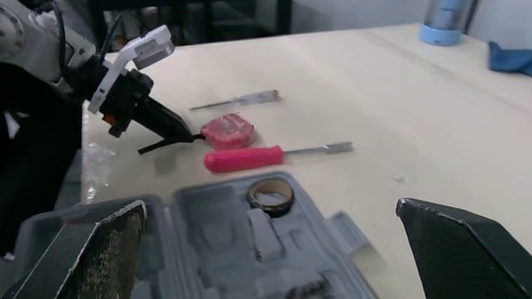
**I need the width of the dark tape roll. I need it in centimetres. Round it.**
4 centimeters

